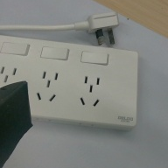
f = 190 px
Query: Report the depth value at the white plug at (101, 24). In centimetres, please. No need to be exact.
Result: 22 cm
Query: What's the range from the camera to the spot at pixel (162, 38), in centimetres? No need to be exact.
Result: 25 cm
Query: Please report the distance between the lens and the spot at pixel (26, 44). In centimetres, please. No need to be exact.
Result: 21 cm
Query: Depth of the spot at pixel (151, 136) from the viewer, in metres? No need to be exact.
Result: 0.20 m
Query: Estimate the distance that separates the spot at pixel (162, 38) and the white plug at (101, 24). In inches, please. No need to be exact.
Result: 4 in
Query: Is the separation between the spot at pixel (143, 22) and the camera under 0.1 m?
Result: No
